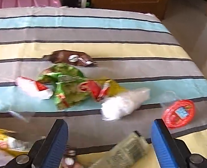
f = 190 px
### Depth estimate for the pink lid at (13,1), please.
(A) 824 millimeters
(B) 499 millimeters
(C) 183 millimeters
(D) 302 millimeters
A

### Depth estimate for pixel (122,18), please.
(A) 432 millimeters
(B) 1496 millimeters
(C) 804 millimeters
A

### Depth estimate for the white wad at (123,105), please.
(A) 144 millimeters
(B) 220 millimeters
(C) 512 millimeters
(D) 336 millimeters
B

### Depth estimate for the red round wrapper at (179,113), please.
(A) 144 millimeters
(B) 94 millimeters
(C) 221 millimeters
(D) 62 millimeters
C

